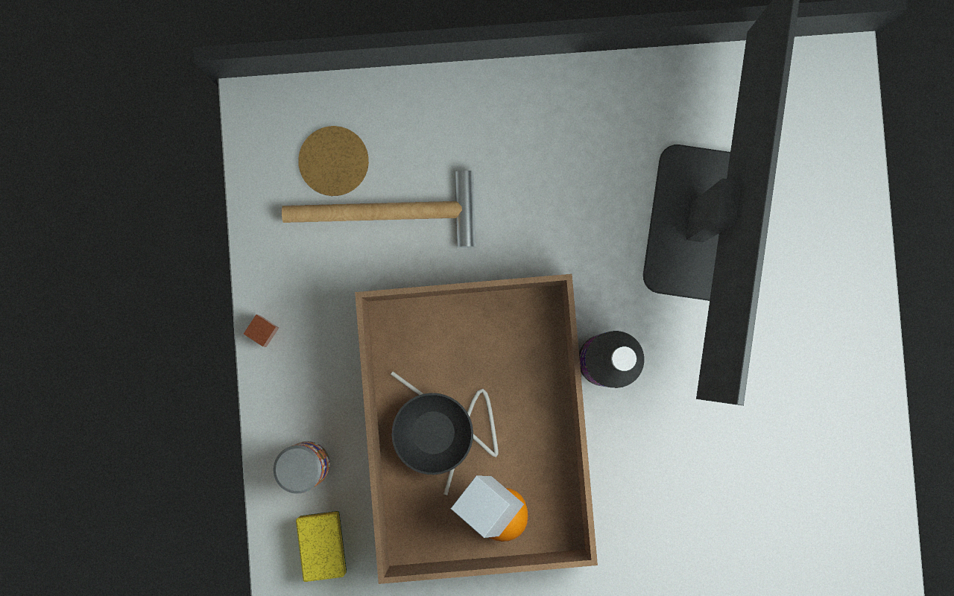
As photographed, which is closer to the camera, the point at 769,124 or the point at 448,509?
the point at 769,124

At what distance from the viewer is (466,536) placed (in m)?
2.078

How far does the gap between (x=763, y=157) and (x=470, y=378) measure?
59.4 cm

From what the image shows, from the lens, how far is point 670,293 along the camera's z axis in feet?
6.850

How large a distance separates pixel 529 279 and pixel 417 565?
0.445 meters

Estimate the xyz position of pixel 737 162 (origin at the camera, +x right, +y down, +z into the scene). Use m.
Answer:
(0.343, -0.178, 1.891)

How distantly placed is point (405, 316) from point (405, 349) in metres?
0.048

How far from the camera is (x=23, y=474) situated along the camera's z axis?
278.0 centimetres

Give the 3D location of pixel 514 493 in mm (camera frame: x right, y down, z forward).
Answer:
(53, 276, 2030)

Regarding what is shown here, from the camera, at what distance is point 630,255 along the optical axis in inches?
82.70

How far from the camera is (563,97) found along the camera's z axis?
83.17 inches

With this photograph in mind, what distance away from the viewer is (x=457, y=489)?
2.082m

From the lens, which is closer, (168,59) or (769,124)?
(769,124)

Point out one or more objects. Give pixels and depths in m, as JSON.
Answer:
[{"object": "monitor", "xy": [726, 211], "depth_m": 1.822}, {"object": "hammer", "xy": [400, 211], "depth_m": 2.080}]

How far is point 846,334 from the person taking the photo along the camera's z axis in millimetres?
2094

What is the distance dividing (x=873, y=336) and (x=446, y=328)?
622mm

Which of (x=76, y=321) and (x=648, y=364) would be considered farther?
(x=76, y=321)

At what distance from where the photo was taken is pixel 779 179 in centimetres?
210.5
